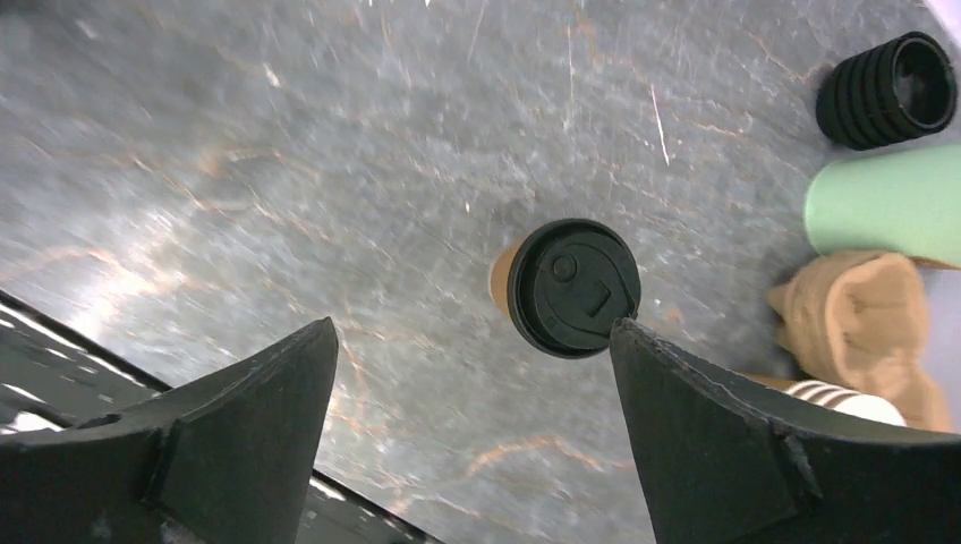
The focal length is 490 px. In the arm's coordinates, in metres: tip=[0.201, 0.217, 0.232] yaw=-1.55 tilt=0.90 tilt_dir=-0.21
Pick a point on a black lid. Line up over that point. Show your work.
Black lid: at (571, 280)
Spot straight below the gripper: (395, 290)
Error right in the picture ≈ 0.094 m
Error up in the picture ≈ 0.010 m
Picture right, in the arm's axes = (cos(yaw), sin(yaw)) = (cos(-1.55), sin(-1.55)) = (0.021, -1.000)
Picture up, in the arm's axes = (-sin(yaw), cos(yaw)) = (1.000, 0.021)
Move = error right × picture right + error up × picture up = 0.094 × (0.021, -1.000) + 0.010 × (1.000, 0.021) = (0.012, -0.094) m
Target = tip + move = (0.201, 0.217) + (0.012, -0.094) = (0.213, 0.123) m
Length of the move = √(0.012² + (-0.094)²) = 0.095 m
Lined up already (within 0.02 m)? 0.095 ≥ 0.02, so no
